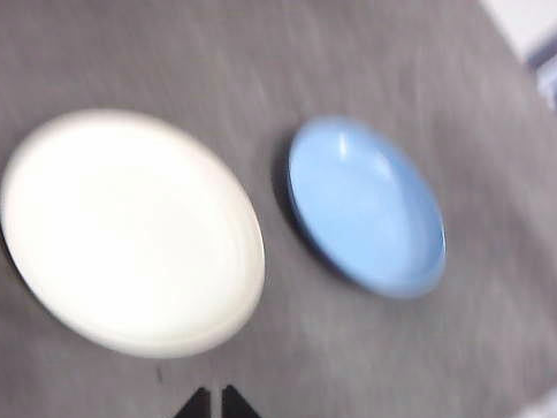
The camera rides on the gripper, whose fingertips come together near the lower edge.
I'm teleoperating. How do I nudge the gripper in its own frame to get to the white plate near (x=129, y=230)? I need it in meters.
0.069 meters left / 0.037 meters down / 0.287 meters forward.
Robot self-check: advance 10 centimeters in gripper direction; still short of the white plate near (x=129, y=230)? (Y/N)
Y.
